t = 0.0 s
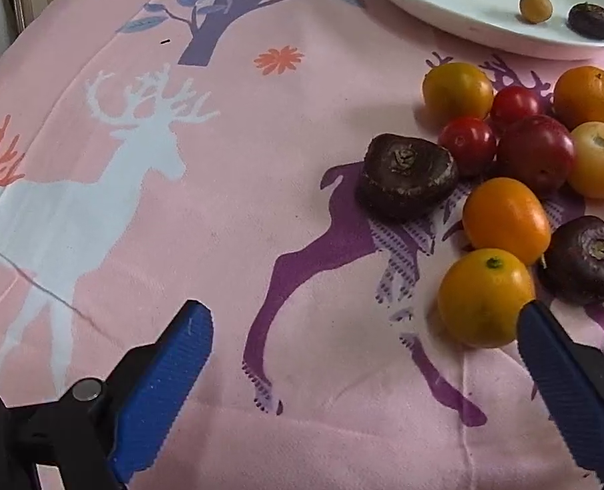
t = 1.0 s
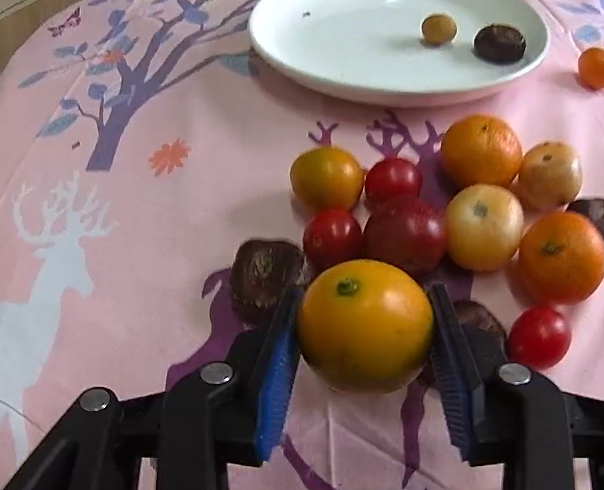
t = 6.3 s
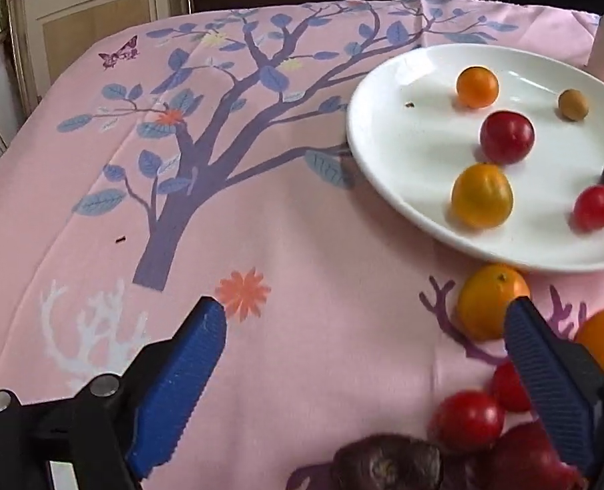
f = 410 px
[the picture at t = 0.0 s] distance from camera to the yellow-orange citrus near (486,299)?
128 mm.
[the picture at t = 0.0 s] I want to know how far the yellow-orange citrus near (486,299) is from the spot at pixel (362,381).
55 mm.
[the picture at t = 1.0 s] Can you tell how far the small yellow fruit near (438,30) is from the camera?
295 mm.
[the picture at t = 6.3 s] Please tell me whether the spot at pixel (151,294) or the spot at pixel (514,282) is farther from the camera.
The spot at pixel (151,294).
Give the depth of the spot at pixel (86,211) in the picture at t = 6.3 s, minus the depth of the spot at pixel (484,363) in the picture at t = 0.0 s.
136 mm.
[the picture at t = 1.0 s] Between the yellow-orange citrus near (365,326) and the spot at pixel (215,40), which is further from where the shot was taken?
The spot at pixel (215,40).
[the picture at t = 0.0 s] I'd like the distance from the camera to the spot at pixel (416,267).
170 mm.
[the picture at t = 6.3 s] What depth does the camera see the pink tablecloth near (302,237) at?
250 mm.
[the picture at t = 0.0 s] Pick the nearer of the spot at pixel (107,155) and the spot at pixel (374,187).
The spot at pixel (374,187).
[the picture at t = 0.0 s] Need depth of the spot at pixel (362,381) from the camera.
149 mm.
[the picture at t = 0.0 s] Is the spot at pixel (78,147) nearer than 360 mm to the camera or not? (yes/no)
Yes.
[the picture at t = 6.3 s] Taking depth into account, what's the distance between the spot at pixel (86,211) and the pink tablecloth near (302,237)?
169 mm.
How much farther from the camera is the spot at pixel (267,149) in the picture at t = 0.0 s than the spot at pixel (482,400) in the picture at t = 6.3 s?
58 mm.
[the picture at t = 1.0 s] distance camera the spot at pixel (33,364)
195 mm.
